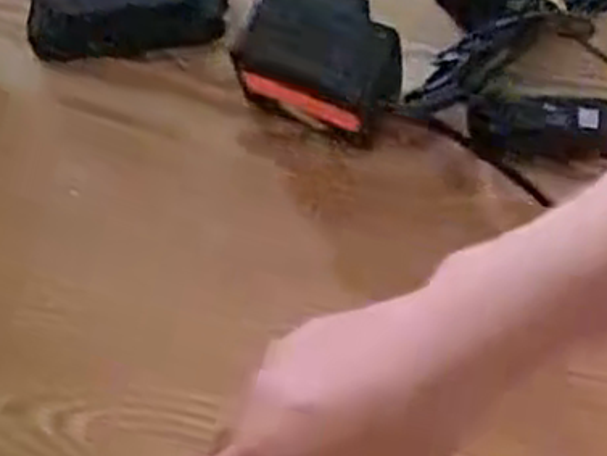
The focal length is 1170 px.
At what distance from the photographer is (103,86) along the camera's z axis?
656 millimetres

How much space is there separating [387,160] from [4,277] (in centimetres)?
21.1

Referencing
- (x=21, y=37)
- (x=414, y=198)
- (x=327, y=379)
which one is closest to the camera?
(x=327, y=379)

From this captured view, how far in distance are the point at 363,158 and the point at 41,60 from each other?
0.648 ft

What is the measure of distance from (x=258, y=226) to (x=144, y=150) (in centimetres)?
7.8

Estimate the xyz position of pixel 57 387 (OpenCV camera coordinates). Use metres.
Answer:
(-0.123, 0.080, 0.605)

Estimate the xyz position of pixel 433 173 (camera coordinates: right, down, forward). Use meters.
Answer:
(0.067, -0.028, 0.600)

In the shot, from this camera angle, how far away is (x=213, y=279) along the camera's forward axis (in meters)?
0.61

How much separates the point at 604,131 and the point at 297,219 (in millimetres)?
170

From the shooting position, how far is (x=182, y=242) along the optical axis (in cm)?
62.1

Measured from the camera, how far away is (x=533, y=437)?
1.862 ft

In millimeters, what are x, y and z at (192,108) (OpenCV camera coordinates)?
(-60, -65, 639)

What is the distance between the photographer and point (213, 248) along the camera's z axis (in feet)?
2.02

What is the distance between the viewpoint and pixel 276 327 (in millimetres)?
603

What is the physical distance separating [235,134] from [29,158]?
117 mm

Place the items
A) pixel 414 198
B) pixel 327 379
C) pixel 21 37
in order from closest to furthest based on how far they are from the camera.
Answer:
pixel 327 379
pixel 414 198
pixel 21 37

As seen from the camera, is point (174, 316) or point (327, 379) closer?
point (327, 379)

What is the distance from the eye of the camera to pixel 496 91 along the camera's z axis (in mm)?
615

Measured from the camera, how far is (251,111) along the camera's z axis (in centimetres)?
62.6

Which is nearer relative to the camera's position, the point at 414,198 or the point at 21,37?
the point at 414,198

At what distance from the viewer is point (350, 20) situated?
1.963ft

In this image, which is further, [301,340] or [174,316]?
[174,316]

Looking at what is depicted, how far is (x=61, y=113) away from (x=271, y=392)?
0.29 meters
